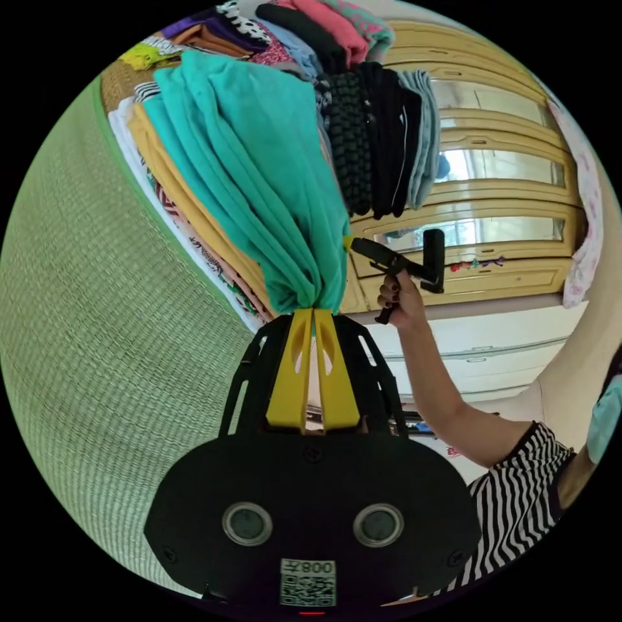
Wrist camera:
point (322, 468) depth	4 cm
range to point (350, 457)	5 cm
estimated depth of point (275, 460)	4 cm
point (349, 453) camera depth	5 cm
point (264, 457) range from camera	4 cm
